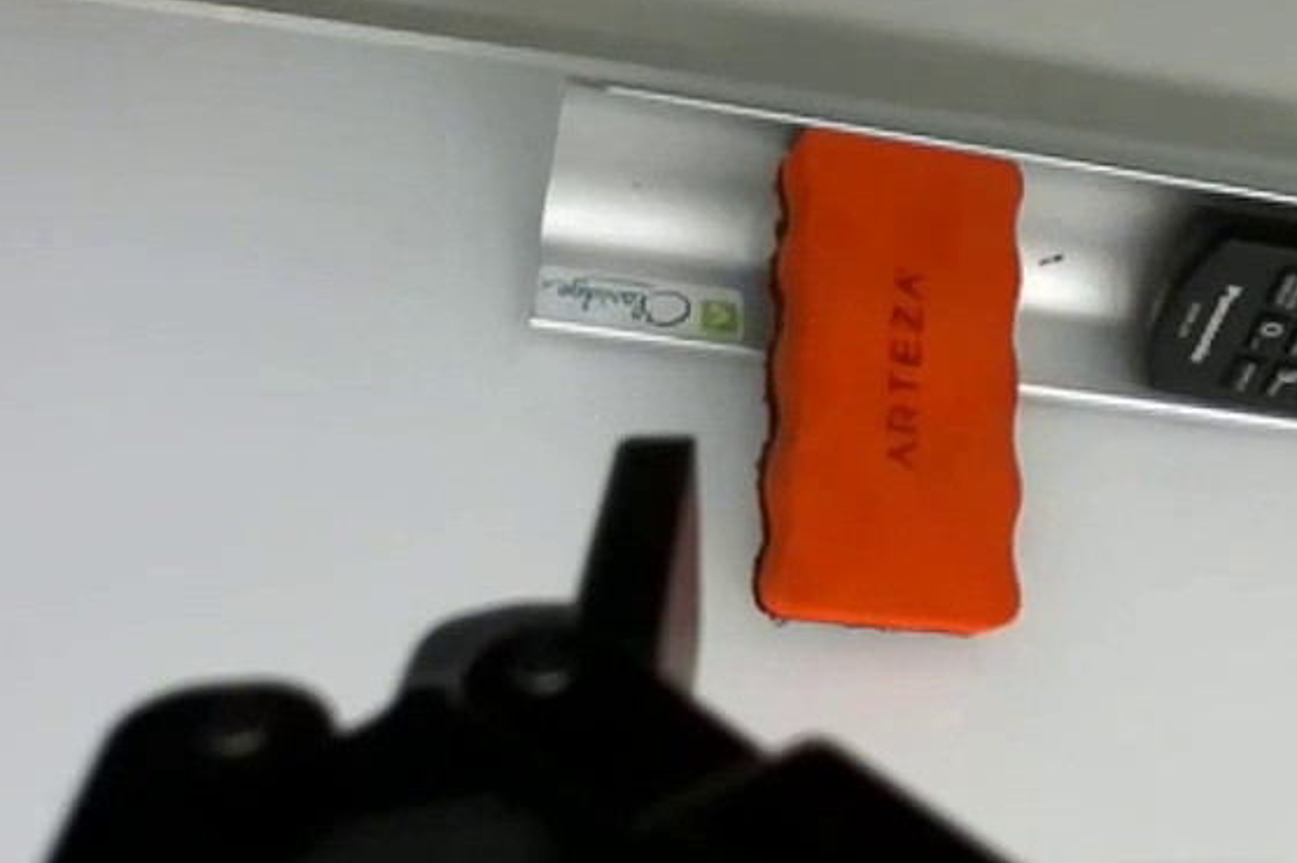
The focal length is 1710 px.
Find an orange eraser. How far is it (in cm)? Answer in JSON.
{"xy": [896, 486], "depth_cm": 36.9}
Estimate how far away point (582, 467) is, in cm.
40.8
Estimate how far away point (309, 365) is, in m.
0.41
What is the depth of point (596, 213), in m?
0.42
